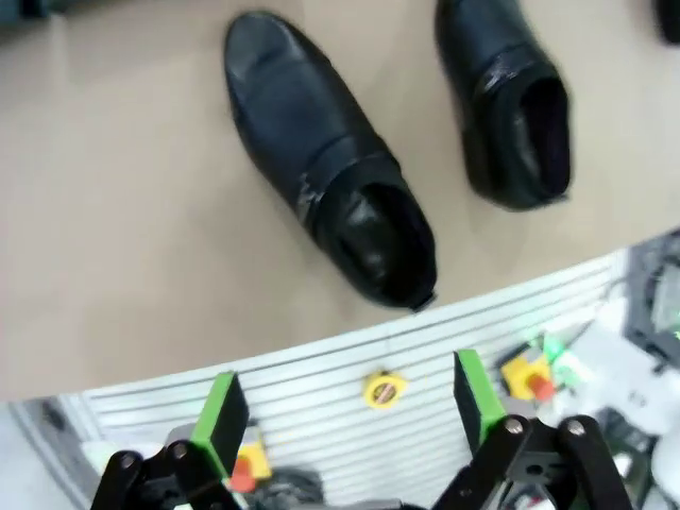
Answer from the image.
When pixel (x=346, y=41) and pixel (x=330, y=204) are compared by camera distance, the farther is pixel (x=346, y=41).
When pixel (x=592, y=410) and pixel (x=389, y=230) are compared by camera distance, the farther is pixel (x=592, y=410).
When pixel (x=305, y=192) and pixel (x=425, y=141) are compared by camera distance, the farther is pixel (x=425, y=141).
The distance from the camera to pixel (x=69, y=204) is 0.286 m.
